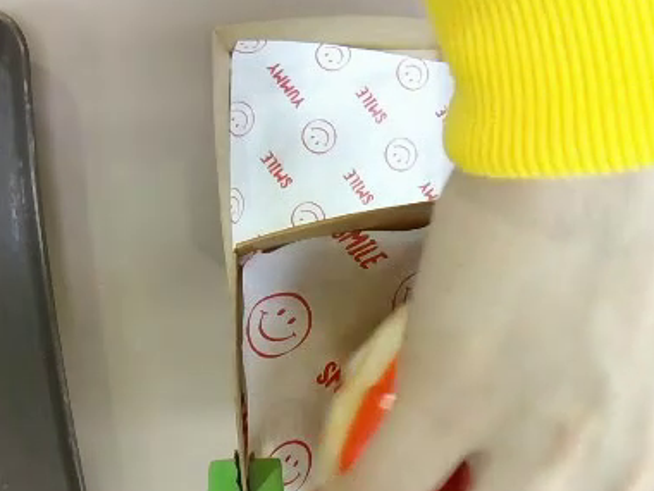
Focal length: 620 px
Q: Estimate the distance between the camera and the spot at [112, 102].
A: That's 0.302 m.
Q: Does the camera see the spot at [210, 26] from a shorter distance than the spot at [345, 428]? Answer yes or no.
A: no
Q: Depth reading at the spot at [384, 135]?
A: Maybe 0.328 m.
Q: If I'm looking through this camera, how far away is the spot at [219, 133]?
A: 0.315 m.
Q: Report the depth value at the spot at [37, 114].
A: It's about 0.296 m away.
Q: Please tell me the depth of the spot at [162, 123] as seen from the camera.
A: About 0.309 m.
